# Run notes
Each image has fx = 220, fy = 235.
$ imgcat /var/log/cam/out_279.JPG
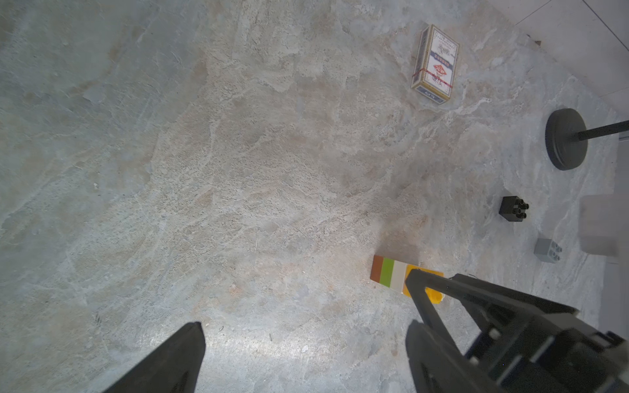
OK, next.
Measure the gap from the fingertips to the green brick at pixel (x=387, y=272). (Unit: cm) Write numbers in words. Twenty centimetres.
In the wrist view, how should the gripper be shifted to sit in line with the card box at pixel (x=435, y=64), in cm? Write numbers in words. Right eighteen centimetres; up twelve centimetres.
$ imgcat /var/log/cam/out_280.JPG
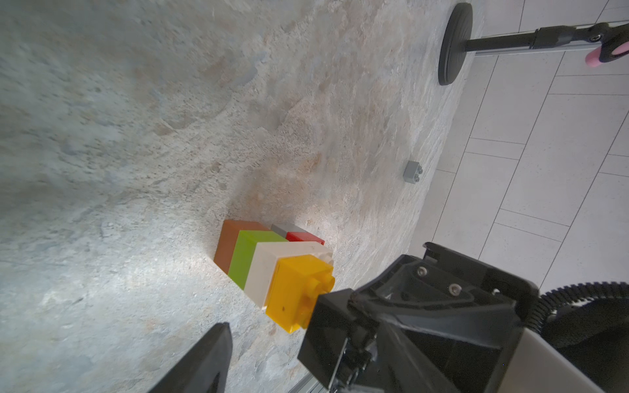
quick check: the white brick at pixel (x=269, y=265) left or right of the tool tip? Left.
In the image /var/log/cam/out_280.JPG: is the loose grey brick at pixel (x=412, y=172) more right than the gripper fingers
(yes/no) Yes.
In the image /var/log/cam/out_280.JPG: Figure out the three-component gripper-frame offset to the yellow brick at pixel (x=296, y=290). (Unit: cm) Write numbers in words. Left zero centimetres; up zero centimetres; forward two centimetres.
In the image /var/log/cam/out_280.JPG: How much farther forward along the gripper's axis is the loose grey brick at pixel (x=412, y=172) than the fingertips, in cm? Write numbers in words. Thirty-three centimetres.
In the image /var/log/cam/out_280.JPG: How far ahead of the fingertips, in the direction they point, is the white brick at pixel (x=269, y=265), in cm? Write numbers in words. Three centimetres.
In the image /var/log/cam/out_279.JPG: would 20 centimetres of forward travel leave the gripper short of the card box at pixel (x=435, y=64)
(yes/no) Yes.
